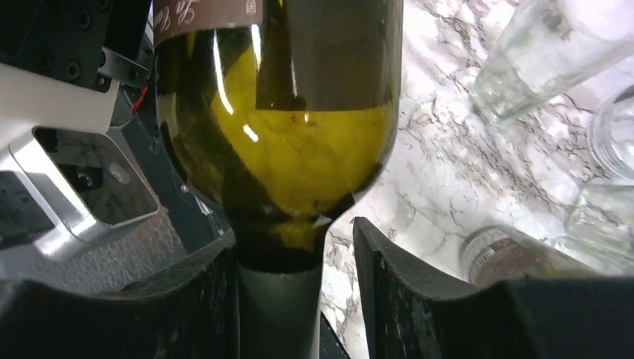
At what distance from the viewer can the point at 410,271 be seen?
0.272 ft

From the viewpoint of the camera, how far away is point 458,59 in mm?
344

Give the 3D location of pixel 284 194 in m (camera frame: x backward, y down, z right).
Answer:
(-0.088, 0.003, -0.009)

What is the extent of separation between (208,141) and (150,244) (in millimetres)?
444

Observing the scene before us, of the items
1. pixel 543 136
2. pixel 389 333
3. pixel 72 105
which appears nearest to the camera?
pixel 389 333

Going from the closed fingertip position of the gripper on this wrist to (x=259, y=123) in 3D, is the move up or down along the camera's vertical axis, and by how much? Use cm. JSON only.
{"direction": "up", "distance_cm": 3.3}

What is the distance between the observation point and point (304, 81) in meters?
0.078

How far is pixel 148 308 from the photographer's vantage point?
5.2 cm

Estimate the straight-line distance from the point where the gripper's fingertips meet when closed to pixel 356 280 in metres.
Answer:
0.256

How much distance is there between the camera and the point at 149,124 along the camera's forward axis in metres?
0.459

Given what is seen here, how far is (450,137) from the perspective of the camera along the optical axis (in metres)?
0.348

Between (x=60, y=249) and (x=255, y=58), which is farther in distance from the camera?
(x=60, y=249)

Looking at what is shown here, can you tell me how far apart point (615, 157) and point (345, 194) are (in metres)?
0.313

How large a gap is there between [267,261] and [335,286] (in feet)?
1.002

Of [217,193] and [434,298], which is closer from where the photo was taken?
[434,298]

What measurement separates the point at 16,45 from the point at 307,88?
0.280ft

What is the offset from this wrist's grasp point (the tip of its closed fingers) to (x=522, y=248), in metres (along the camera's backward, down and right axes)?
(-0.077, 0.028, 0.149)

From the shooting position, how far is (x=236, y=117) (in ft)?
0.267

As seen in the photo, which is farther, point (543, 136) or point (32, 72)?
point (543, 136)

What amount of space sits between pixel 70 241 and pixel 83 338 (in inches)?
2.96

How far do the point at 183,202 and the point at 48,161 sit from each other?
14.16 inches

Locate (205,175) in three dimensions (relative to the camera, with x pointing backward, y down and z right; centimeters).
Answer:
(-9.2, -0.2, -3.2)

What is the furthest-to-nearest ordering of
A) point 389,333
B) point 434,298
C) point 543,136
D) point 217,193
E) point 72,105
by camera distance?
point 543,136
point 72,105
point 217,193
point 389,333
point 434,298

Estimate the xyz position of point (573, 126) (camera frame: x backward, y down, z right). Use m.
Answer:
(-0.315, -0.054, 0.251)

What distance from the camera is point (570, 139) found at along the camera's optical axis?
1.037ft

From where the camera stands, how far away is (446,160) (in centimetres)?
35.0

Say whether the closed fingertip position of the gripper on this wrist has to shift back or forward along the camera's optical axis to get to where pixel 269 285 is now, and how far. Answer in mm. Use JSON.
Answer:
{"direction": "back", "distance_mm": 46}
